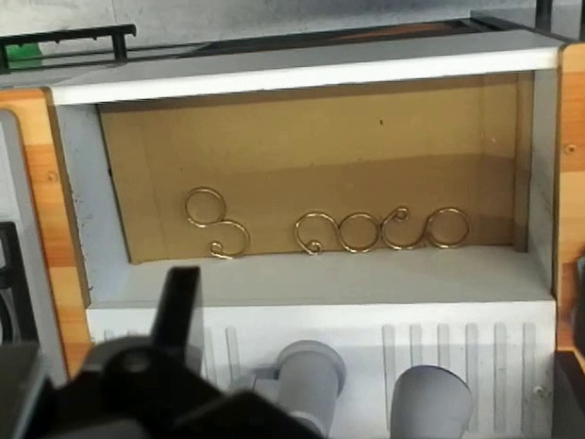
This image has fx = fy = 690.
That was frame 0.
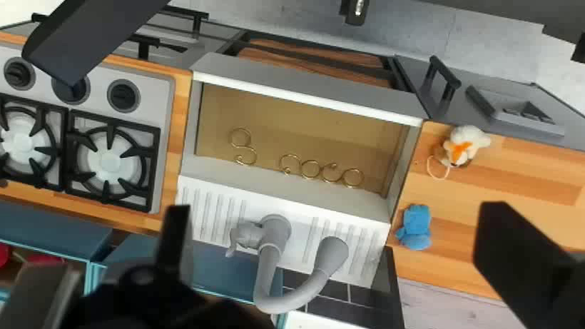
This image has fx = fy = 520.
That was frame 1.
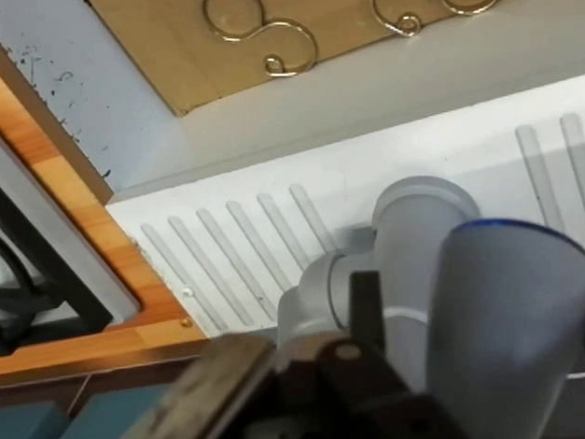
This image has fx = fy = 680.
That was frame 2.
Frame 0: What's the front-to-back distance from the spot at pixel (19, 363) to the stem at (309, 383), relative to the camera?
35.0 cm
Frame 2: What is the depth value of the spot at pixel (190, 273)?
39.7 cm
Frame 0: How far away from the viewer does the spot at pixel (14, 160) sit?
46.9 cm
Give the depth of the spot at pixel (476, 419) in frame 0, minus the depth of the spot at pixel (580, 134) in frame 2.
21.6 cm
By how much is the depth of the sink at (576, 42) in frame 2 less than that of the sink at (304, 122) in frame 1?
56.0 cm
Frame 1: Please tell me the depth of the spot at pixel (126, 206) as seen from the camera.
79.9 cm
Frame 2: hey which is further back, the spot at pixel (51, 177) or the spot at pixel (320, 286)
the spot at pixel (51, 177)
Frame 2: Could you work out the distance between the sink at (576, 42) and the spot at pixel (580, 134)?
4.2 cm
